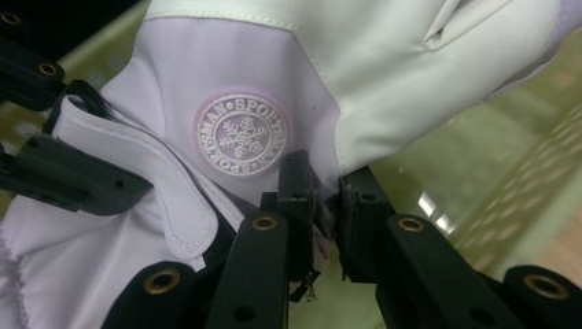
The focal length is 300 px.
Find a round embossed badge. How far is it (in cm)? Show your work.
Position in the image: (240, 133)
Edges: (196, 135), (287, 135)
Size in the image = 287 − 196 = 91 px
Physical size ≈ 2.7 cm
Depth = focal length × physical size / size in the image = 300 × 2.7 / 91 = 8.9 cm
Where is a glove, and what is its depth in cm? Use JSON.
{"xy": [260, 78], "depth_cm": 8.0}
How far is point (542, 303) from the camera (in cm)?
5.0
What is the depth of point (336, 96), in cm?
8.3
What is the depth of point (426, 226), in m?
0.07
